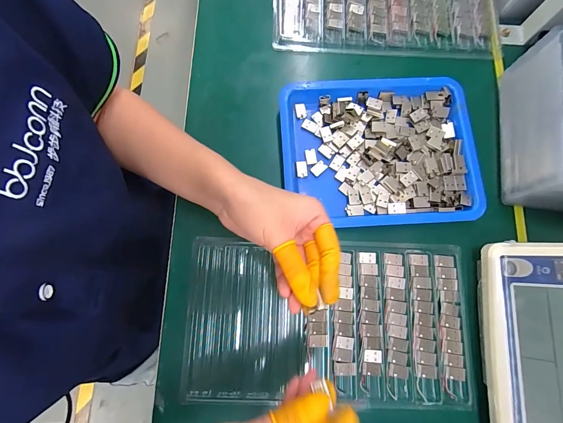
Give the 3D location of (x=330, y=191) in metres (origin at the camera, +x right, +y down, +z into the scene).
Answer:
(0.057, -0.022, 0.347)

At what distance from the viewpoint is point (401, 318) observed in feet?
1.040

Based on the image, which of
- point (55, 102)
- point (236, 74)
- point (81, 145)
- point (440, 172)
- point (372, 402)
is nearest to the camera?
point (55, 102)

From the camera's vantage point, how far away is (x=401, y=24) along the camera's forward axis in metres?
0.395

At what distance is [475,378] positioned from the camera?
30.5 centimetres

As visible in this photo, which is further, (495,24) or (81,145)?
(495,24)

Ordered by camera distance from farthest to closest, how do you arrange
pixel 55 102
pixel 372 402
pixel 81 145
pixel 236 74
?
pixel 236 74, pixel 372 402, pixel 81 145, pixel 55 102

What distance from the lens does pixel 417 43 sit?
1.285ft

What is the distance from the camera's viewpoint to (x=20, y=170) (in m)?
0.178

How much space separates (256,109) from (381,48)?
0.598 feet

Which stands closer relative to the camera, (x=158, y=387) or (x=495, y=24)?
(x=158, y=387)

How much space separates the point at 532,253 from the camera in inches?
11.46

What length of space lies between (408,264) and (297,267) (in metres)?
0.160

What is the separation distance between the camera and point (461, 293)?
0.323 metres

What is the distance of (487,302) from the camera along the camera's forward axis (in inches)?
11.99

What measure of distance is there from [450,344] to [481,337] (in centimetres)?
3.0

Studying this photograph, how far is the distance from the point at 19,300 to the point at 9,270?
0.019 meters

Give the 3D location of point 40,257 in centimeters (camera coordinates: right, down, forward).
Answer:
(-15.2, 2.9, 19.1)

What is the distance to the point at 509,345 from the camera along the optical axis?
0.289 m

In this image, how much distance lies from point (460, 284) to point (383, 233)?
0.311 feet

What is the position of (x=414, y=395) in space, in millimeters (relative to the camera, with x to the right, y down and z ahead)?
(134, 185, 304)

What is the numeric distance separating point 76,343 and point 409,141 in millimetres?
378

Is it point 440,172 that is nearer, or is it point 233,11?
point 440,172
